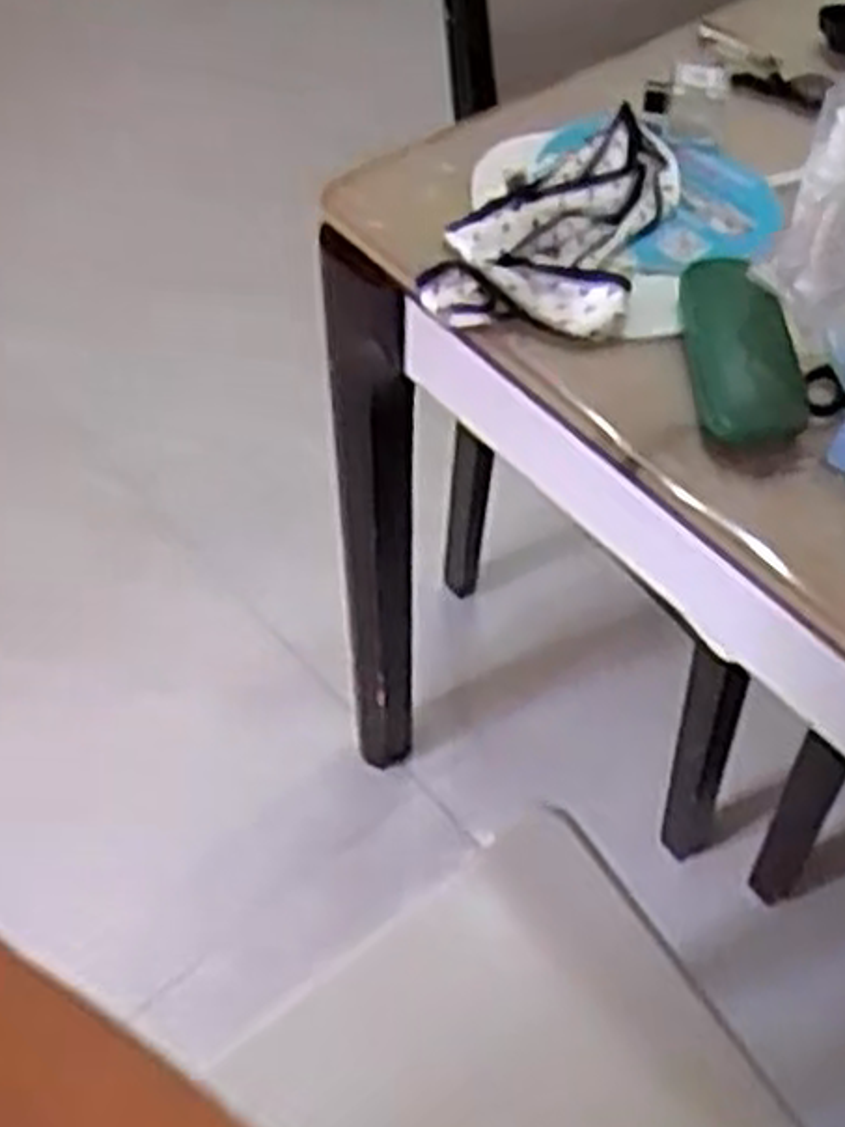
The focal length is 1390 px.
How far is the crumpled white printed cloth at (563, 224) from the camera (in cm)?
98.9
